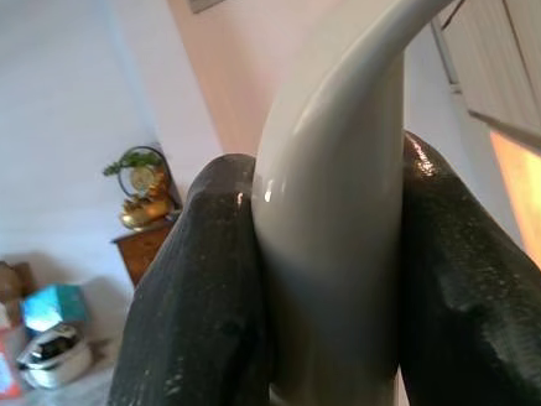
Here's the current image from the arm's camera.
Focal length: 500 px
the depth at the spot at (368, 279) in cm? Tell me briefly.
Around 6.6 cm.
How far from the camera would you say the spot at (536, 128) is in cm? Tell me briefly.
Approximately 101.4 cm.
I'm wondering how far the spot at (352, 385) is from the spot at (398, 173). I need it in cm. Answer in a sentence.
My estimate is 3.1 cm.
